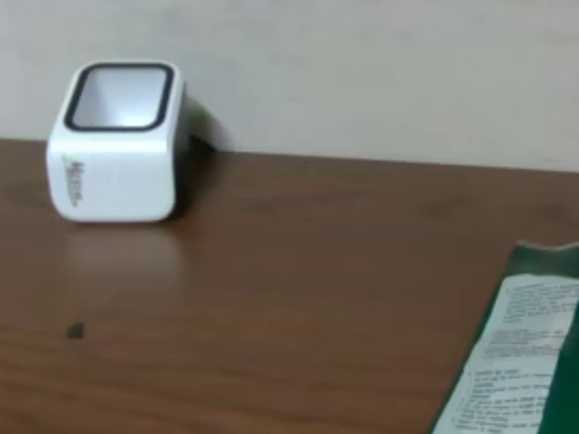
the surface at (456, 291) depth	17.0 in
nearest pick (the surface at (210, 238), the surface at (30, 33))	the surface at (210, 238)
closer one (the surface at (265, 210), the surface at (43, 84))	the surface at (265, 210)
